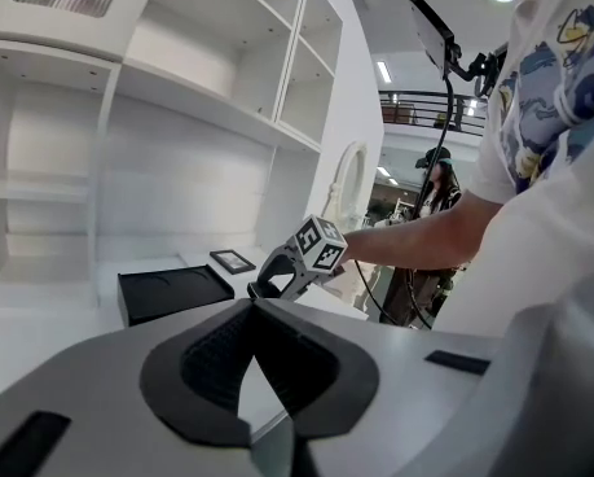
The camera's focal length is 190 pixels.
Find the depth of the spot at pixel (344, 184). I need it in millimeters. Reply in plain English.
The distance from the camera to the spot at pixel (344, 184) is 1640 millimeters.
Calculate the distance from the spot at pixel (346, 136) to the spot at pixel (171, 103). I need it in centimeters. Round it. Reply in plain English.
The direct distance between the spot at pixel (346, 136) and the spot at pixel (171, 103) works out to 131 centimeters.
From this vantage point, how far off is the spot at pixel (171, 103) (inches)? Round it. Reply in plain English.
From the viewpoint of this photo, the spot at pixel (171, 103) is 14 inches away.
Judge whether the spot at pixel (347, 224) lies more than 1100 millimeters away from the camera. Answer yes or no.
yes
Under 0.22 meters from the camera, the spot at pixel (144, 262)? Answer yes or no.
no
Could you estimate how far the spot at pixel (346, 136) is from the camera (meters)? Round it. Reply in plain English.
The camera is separated from the spot at pixel (346, 136) by 1.38 meters.
